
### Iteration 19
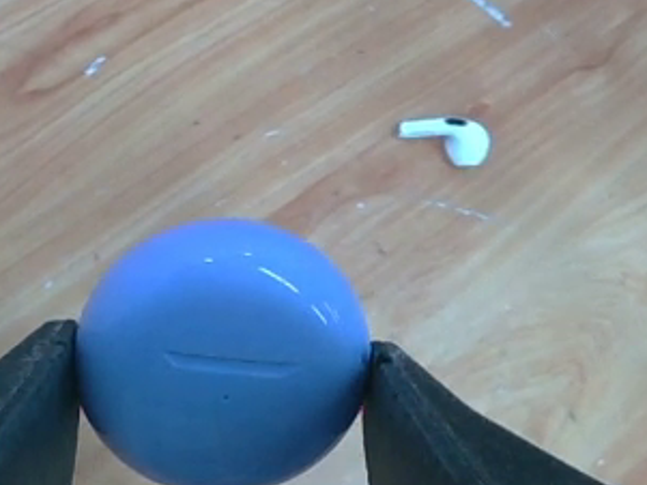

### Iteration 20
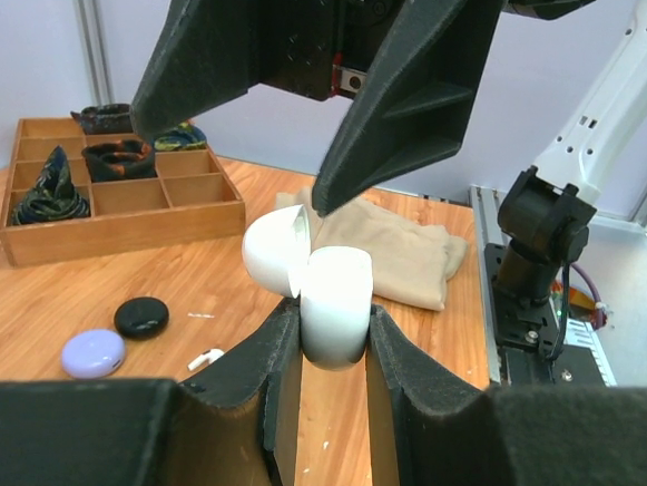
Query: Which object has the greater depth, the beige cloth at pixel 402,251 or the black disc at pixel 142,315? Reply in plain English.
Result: The beige cloth is further.
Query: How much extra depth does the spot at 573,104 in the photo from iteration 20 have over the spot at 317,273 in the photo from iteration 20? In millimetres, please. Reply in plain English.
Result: 570 millimetres.
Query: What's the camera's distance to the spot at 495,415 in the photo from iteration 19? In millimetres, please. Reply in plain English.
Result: About 291 millimetres.
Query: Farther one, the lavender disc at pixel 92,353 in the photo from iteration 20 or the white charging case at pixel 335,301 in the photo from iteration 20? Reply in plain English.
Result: Farther: the lavender disc
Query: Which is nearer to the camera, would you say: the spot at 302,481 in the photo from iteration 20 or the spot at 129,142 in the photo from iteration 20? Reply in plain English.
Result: That's the spot at 302,481 in the photo from iteration 20.
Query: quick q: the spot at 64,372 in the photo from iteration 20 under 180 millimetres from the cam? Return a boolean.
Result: false
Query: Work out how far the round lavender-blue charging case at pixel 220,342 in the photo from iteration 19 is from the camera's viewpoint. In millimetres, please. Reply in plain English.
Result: Looks like 127 millimetres.
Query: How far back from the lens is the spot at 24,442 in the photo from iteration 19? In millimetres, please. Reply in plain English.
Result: Maybe 102 millimetres.
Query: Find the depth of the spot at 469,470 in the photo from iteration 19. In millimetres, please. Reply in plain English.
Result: Maybe 90 millimetres.
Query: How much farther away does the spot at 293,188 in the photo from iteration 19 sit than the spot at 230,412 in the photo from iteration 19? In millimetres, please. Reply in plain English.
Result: My estimate is 163 millimetres.
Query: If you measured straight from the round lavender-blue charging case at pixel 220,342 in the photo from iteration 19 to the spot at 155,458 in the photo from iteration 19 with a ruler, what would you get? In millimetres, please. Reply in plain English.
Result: Best guess: 24 millimetres.
